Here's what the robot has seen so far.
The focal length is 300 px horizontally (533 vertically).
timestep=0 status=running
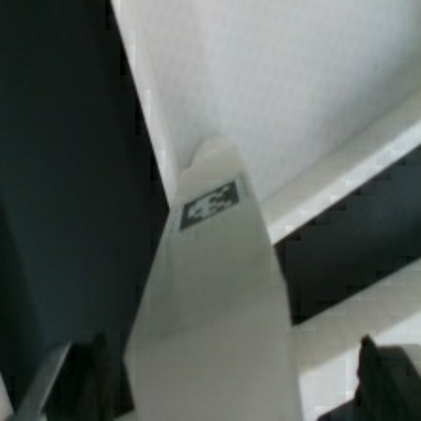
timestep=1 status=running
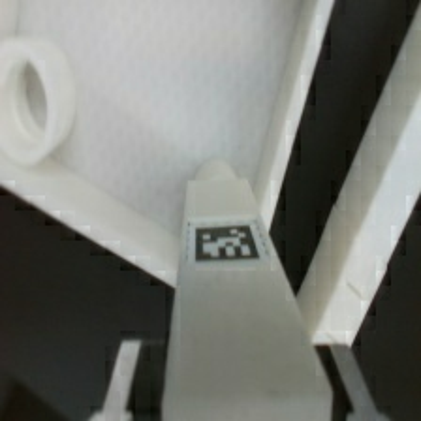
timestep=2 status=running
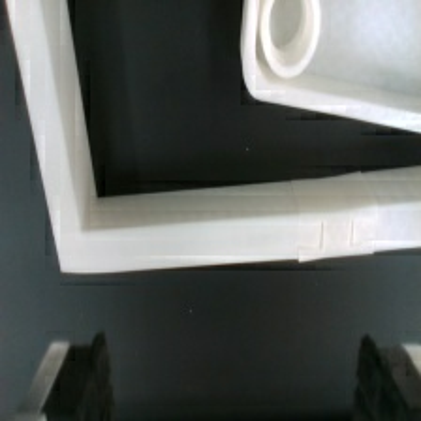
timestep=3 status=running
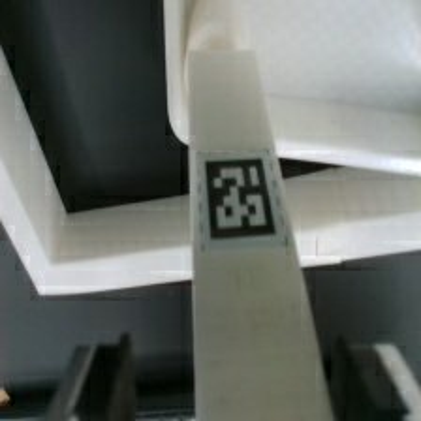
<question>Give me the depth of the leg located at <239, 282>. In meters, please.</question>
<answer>0.083 m</answer>
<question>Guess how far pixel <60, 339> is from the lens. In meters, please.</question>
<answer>0.315 m</answer>
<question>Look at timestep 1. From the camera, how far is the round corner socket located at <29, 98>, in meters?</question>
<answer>0.164 m</answer>
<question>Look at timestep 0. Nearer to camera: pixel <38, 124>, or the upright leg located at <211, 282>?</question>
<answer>the upright leg located at <211, 282></answer>
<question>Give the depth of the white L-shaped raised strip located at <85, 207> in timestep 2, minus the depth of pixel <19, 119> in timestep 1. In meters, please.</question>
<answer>0.062 m</answer>
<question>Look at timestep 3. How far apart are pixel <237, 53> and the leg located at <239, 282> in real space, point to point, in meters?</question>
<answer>0.072 m</answer>
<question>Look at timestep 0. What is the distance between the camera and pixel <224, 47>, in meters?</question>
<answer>0.175 m</answer>
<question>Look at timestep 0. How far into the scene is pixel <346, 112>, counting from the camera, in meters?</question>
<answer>0.184 m</answer>
